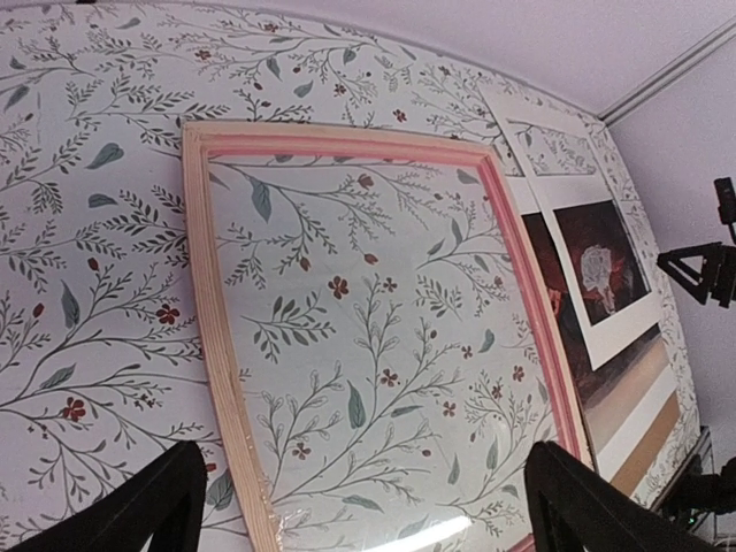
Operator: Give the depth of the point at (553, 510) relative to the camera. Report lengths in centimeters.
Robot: ~7.7 centimeters
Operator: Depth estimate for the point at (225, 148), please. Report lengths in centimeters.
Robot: ~28.6 centimeters
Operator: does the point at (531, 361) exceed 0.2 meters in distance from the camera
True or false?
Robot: True
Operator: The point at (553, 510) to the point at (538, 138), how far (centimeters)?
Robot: ~56.2 centimeters
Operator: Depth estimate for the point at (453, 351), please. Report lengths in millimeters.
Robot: ~327 millimeters
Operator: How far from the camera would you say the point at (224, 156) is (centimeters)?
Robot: ~29.0 centimeters
